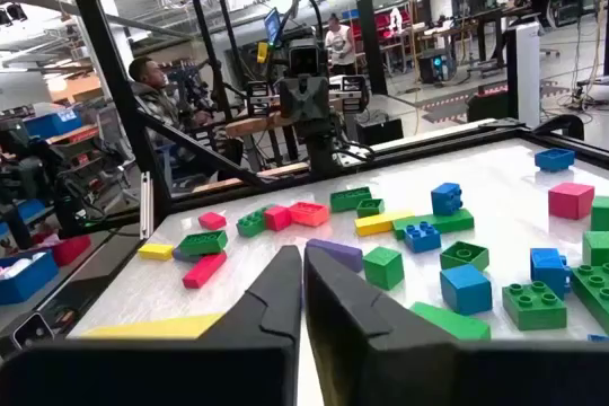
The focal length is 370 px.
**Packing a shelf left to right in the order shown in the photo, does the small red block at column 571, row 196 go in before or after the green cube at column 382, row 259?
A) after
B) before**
A)

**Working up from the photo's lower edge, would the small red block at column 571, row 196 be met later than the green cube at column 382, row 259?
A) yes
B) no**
A)

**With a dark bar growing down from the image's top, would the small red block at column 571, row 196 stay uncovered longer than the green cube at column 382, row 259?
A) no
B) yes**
A)

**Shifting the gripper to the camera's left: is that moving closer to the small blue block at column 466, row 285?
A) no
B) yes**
A)

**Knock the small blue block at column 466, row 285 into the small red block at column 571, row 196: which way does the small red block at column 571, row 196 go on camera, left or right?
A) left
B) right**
B)

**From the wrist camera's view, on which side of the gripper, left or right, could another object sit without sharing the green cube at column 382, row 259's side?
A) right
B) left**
B)

